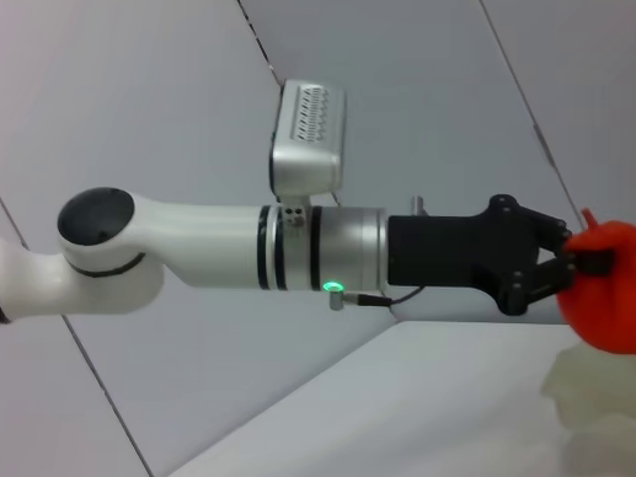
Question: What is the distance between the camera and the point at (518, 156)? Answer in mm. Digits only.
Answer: 765

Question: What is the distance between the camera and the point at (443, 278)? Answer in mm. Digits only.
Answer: 475

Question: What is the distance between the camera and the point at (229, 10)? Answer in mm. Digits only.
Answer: 1028

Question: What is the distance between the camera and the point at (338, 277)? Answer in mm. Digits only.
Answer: 478

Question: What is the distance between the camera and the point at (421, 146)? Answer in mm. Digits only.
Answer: 878

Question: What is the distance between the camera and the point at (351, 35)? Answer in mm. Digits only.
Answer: 881

